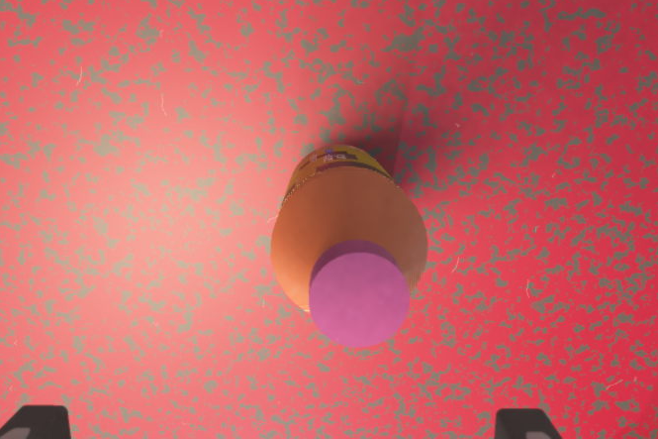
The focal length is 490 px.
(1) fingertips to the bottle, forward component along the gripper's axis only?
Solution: 4.3 centimeters
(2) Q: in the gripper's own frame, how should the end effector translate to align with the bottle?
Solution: right 1.7 centimeters; up 2.1 centimeters
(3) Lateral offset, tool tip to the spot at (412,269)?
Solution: right 4.0 centimeters
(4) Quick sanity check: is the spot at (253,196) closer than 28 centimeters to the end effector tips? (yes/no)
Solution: yes
